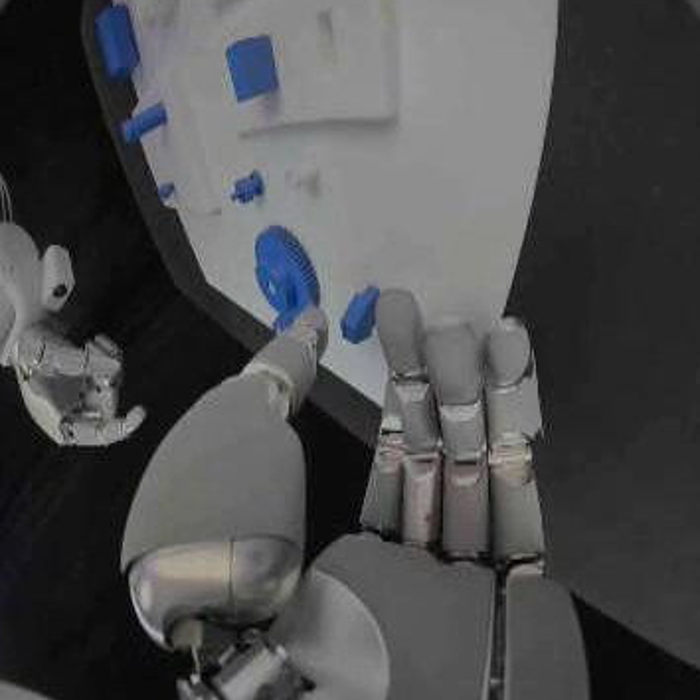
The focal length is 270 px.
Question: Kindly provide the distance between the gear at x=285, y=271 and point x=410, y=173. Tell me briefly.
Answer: 10.1 centimeters

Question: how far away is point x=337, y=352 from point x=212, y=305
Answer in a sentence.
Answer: That's roughly 37.8 centimeters.

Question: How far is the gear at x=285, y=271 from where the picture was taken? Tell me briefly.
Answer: About 17.3 centimeters from the camera.

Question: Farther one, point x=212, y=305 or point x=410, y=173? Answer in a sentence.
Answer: Point x=212, y=305 is deeper.

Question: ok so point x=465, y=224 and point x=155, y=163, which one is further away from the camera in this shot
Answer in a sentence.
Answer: Point x=155, y=163, it's more distant.

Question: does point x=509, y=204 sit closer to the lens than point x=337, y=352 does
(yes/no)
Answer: yes

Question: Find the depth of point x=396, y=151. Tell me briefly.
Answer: Maybe 9.5 centimeters.

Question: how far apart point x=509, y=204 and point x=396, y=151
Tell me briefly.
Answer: Looks like 4.5 centimeters.

